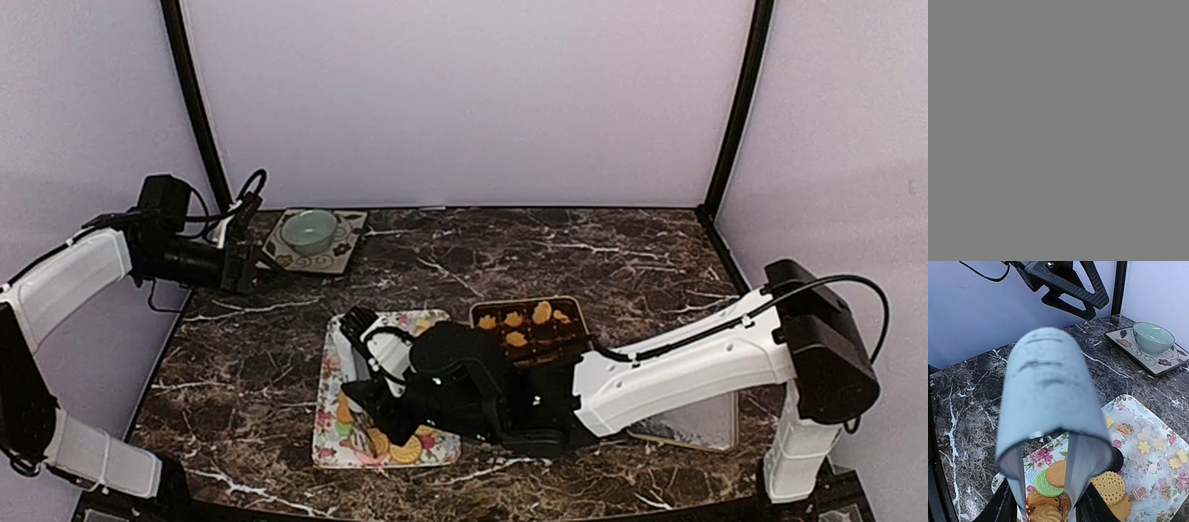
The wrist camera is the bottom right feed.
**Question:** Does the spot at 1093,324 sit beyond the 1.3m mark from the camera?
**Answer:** No.

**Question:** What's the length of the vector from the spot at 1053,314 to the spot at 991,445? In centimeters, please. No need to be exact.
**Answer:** 45cm.

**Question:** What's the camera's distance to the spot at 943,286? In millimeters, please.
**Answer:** 339mm.

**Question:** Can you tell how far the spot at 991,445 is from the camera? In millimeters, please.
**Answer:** 285mm.

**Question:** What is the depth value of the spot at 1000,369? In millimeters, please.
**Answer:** 420mm.

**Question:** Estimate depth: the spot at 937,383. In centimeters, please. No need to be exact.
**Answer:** 39cm.

